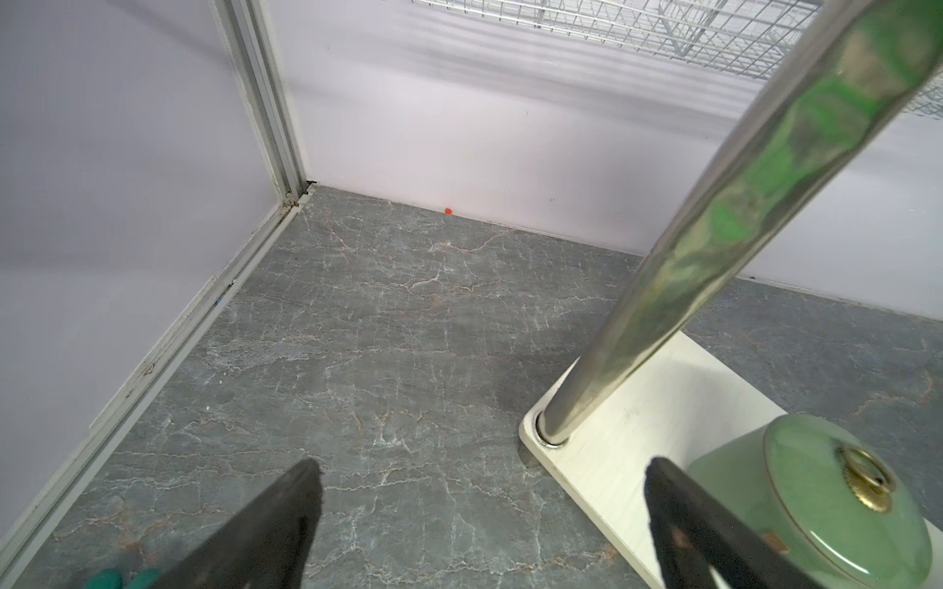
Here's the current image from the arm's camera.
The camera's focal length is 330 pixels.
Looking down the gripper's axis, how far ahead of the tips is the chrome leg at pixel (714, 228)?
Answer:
4.6 cm
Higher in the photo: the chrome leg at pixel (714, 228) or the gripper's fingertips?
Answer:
the chrome leg at pixel (714, 228)
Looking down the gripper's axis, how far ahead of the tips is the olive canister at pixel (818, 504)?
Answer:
4.2 cm
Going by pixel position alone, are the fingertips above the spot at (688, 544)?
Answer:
yes
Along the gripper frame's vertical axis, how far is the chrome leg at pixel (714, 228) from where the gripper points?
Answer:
up 5.5 cm
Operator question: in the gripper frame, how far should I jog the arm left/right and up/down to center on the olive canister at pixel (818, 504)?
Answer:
right 17.5 cm, down 8.0 cm
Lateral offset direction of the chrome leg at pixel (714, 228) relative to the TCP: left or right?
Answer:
right
